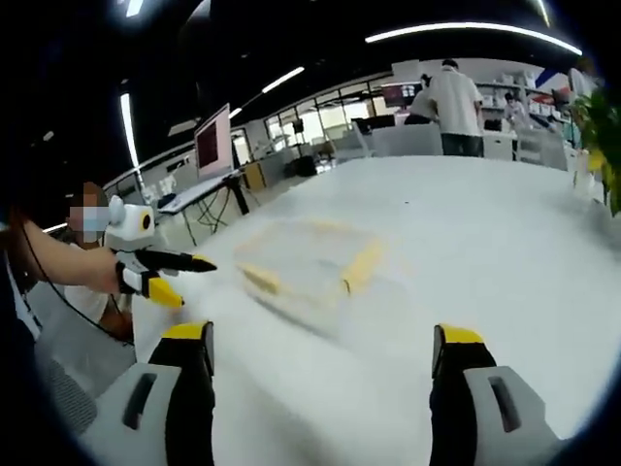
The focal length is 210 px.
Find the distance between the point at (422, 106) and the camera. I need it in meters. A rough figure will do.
2.07 meters
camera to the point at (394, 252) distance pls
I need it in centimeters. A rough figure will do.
29 centimeters
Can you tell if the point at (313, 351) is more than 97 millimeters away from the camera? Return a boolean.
True
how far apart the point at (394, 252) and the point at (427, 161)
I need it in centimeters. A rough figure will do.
67 centimeters
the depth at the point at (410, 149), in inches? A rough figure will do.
46 inches
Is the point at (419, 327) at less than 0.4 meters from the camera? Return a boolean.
True
